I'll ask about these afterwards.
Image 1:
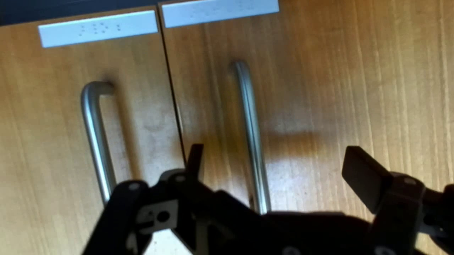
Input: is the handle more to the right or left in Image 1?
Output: left
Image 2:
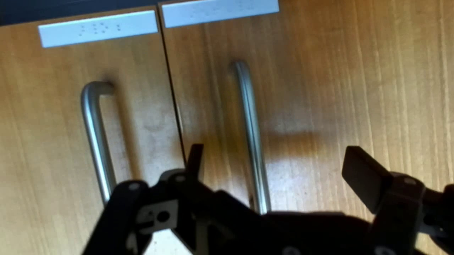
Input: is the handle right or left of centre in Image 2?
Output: left
